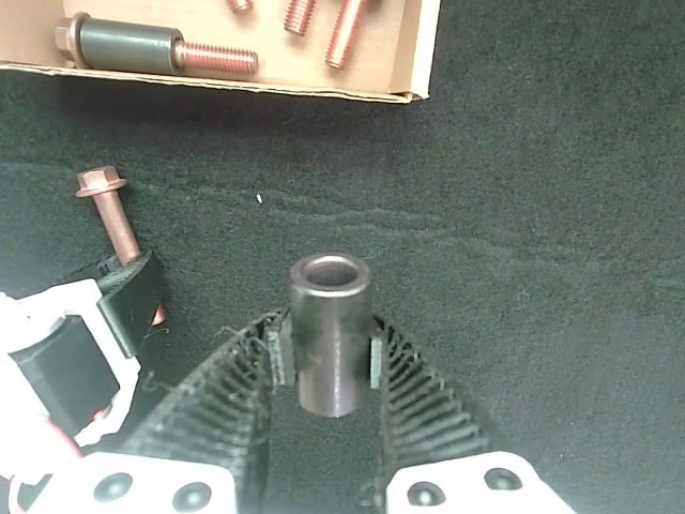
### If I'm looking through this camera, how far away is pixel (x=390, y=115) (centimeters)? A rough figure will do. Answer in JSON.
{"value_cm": 21}

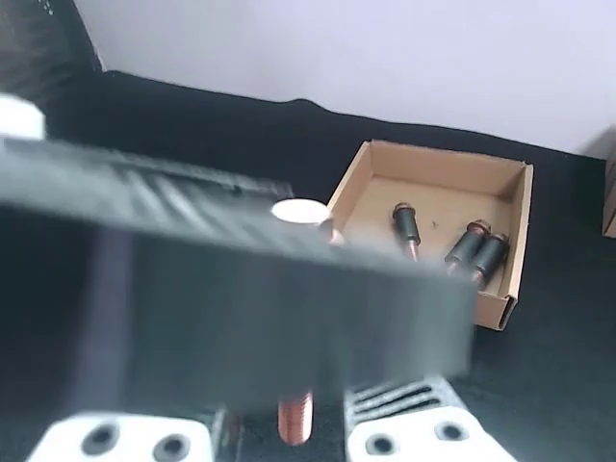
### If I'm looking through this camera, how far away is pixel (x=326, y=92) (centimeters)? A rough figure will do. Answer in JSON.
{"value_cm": 53}

